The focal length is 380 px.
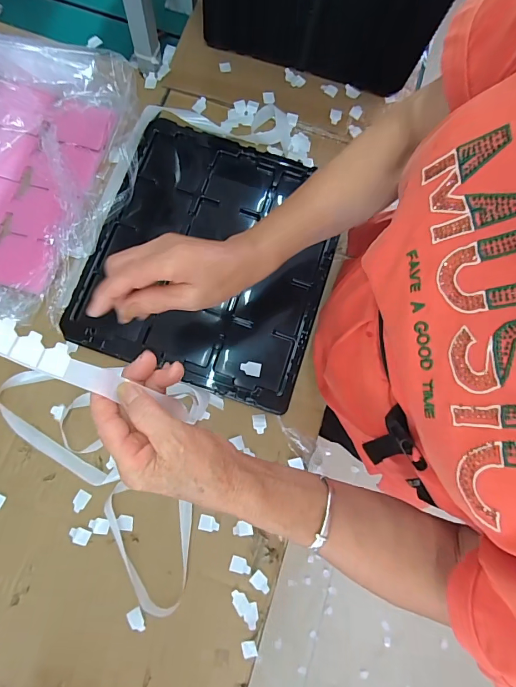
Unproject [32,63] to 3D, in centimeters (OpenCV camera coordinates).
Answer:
(-33.8, -42.1, 50.7)

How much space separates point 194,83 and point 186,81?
14 mm

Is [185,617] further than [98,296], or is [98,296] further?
[185,617]

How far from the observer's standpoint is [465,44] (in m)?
0.251

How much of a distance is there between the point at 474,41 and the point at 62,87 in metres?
0.576

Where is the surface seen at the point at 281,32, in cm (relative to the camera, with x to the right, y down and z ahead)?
(3.5, -50.7, 57.9)

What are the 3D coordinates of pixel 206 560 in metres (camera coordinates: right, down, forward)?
(-0.072, 0.278, 0.526)

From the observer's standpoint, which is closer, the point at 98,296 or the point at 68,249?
the point at 98,296

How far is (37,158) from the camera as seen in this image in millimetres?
553

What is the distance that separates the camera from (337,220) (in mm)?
368

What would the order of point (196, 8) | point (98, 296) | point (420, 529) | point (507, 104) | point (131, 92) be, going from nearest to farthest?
point (507, 104) → point (98, 296) → point (420, 529) → point (131, 92) → point (196, 8)

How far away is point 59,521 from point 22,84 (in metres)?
0.644

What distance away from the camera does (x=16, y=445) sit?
0.512 meters

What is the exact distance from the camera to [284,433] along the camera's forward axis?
0.539 metres

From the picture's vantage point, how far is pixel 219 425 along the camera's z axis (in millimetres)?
540

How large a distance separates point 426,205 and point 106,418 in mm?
259

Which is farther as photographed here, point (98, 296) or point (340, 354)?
point (340, 354)

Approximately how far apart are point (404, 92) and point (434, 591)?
69.8 centimetres

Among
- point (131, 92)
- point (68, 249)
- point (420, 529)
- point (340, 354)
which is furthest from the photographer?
point (131, 92)

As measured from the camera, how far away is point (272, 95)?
0.595 meters

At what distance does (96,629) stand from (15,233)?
0.547m

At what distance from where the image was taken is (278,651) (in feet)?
4.108

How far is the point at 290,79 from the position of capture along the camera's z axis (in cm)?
60.4
